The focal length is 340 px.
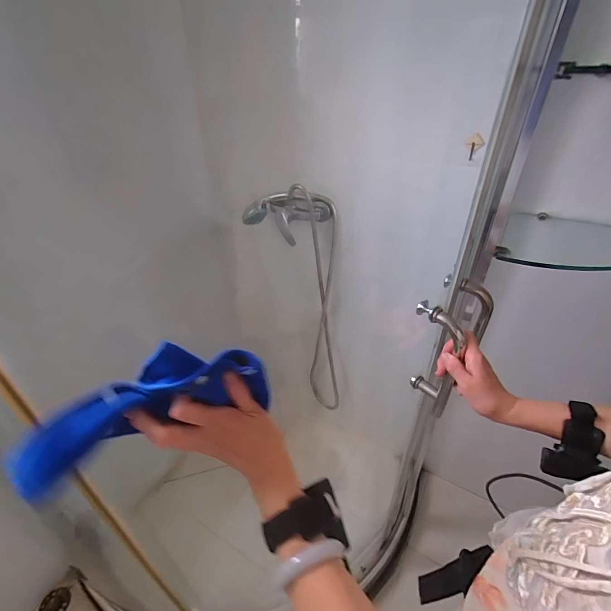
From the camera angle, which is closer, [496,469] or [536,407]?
[536,407]

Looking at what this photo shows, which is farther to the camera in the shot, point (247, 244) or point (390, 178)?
point (247, 244)

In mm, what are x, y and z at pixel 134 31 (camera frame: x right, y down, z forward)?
(-367, -588, 730)

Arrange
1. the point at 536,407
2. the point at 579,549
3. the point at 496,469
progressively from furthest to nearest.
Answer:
the point at 496,469, the point at 536,407, the point at 579,549

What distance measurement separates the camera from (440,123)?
0.646 metres

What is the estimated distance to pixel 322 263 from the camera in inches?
41.11

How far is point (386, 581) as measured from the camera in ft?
3.334

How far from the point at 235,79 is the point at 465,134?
1.608 feet

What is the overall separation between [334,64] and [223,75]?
0.892ft

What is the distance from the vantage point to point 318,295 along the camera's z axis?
113.7cm

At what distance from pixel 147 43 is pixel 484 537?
5.397ft

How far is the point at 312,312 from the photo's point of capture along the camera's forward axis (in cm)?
117.5

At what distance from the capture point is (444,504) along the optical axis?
3.822 ft

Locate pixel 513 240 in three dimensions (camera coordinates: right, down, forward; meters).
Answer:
(0.432, -0.136, 0.705)

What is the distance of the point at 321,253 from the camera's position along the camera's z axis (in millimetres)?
1015

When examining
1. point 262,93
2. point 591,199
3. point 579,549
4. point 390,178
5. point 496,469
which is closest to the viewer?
point 579,549

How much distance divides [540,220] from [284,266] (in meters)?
0.663

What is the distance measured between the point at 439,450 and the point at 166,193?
3.941ft

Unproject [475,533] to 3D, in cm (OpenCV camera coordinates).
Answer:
(55.5, 74.4, 110.9)

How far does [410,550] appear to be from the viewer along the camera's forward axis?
1.082 m

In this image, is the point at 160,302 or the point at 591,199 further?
the point at 160,302

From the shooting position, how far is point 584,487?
0.280 meters

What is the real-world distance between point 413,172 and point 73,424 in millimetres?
761
